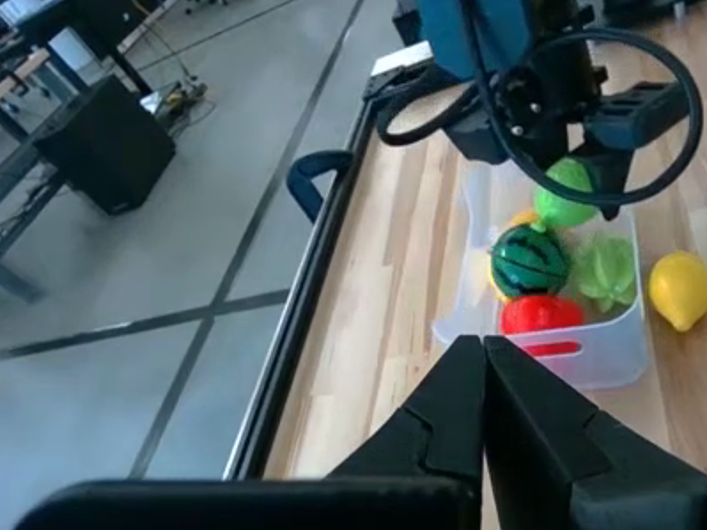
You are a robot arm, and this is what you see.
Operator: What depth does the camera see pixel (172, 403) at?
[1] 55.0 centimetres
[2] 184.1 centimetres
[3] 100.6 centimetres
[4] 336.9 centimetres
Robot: 2
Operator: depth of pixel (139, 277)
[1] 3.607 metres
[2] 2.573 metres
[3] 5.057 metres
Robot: 2
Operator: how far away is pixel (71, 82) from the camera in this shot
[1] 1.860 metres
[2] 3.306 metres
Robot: 2
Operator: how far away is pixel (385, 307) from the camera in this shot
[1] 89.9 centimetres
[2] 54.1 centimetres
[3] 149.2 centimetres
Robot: 2
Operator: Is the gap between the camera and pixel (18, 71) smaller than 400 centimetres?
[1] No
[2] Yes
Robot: 2
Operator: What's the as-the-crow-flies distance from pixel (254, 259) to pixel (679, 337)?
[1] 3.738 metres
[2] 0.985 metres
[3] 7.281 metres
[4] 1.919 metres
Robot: 4
